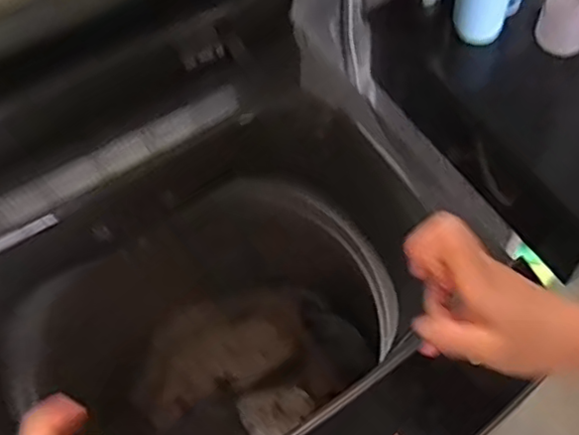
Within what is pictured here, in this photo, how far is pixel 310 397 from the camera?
107.1 cm

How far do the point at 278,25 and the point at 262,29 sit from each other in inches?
0.77

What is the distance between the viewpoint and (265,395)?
1.06m

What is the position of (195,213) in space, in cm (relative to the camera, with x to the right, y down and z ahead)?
(-14.4, -0.3, 106.8)

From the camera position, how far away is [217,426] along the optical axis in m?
1.06

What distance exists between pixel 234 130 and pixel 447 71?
51.1 cm

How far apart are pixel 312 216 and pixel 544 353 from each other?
0.43 metres

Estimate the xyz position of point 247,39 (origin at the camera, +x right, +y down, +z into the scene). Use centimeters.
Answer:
(-4.1, -19.2, 73.9)

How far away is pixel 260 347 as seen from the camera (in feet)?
3.56

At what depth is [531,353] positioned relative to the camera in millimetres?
386

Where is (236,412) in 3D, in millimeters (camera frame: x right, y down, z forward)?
(-85, 328, 1067)

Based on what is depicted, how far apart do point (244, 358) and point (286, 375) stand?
0.08 m

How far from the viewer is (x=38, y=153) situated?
0.77 meters

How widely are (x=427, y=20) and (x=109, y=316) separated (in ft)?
2.30

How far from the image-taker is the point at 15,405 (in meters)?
0.70

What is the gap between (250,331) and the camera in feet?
3.57

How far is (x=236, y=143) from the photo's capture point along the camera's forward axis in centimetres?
77.4

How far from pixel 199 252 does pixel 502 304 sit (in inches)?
29.64
